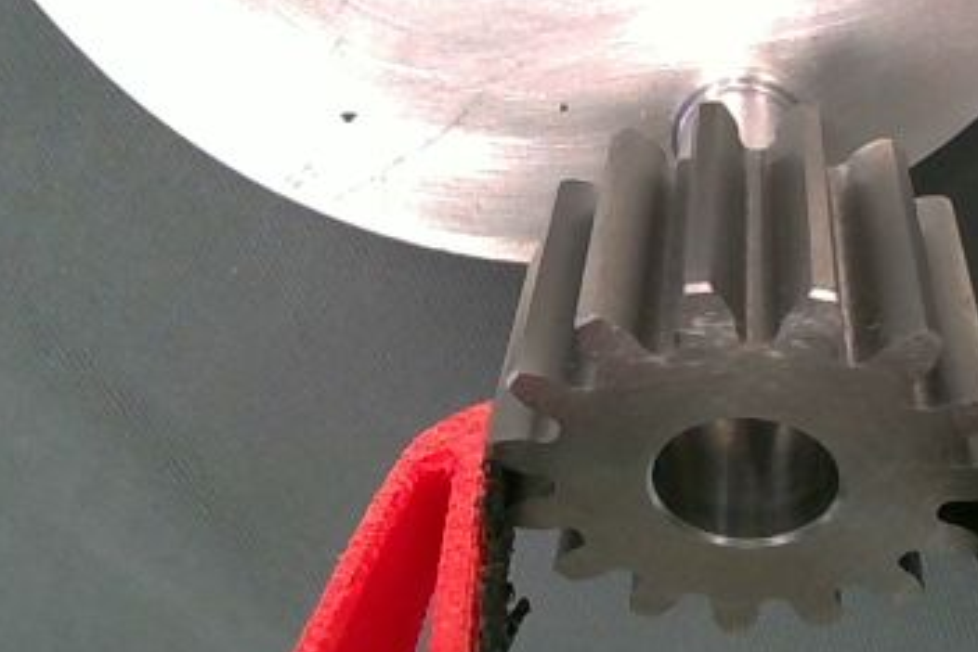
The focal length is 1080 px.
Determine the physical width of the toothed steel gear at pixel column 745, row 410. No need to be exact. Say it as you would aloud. Four centimetres.
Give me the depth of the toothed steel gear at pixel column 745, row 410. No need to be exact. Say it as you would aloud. Eight centimetres.
